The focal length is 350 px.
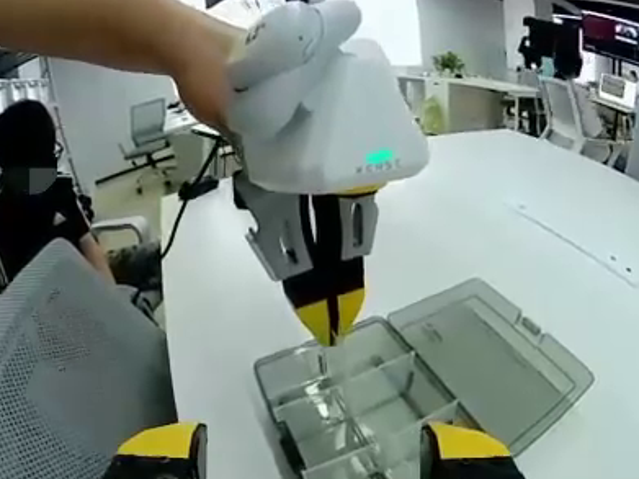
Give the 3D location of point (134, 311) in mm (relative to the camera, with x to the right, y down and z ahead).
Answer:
(-206, 77, 340)

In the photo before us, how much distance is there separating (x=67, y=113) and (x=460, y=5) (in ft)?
19.647

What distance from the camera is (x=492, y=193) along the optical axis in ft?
2.009

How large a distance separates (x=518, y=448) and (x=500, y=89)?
385.2cm

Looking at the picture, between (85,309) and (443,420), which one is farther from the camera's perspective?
(85,309)

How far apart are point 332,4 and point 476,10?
21.032 feet

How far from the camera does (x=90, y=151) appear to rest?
3662 mm

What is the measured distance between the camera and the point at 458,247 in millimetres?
457

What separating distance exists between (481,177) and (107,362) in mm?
746

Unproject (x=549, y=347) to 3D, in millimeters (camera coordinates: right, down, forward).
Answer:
(204, 88, 243)

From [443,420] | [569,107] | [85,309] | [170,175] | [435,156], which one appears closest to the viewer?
[443,420]

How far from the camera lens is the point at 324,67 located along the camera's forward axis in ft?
0.353

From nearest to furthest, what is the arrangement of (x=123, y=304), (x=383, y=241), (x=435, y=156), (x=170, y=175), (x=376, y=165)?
(x=376, y=165)
(x=123, y=304)
(x=383, y=241)
(x=435, y=156)
(x=170, y=175)

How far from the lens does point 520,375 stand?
0.836 ft

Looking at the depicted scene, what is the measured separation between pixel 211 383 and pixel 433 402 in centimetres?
20.0

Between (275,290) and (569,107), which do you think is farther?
(569,107)

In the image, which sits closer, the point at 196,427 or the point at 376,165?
the point at 196,427

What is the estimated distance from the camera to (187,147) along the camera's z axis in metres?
2.378

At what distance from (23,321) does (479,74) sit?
6.370 meters

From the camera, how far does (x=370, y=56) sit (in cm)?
11.5

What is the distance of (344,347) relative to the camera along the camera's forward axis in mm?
280

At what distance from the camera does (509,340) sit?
0.924 ft

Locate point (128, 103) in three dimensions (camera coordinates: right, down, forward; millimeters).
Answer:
(-2353, -1776, 3628)
